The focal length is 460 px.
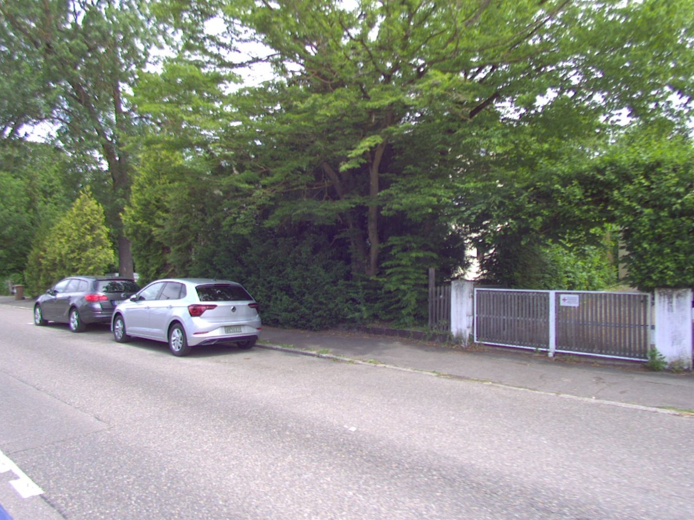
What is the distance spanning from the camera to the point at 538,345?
8.50 m

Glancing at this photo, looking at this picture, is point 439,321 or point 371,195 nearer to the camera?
point 439,321

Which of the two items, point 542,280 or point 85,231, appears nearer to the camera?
point 542,280

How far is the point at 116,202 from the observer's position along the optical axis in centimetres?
2647

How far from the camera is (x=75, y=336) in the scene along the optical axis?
11.3m

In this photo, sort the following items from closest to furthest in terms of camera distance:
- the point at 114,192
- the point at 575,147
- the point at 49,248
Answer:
1. the point at 575,147
2. the point at 49,248
3. the point at 114,192

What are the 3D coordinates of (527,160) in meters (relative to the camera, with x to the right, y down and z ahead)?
(4.28, -2.29, 11.04)

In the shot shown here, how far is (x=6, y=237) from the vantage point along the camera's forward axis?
33975 mm

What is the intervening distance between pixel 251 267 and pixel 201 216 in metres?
3.63

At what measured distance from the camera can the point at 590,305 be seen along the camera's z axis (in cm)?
778

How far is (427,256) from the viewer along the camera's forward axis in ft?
33.0

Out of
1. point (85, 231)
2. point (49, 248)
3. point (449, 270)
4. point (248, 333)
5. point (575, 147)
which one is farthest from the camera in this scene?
point (49, 248)

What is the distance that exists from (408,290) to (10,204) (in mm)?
36818

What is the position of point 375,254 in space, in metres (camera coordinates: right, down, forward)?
(0.72, -0.13, 11.55)

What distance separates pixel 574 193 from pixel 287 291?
7.48 metres

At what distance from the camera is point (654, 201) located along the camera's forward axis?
7.53m

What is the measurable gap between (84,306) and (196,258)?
3.48 meters

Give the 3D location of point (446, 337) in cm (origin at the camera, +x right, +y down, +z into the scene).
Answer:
(204, 154, 948)

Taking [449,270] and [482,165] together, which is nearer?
[482,165]

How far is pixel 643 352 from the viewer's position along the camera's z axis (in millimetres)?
7380

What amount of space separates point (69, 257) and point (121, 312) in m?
15.6

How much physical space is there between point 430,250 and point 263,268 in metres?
4.76

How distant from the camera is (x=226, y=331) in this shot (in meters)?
8.55
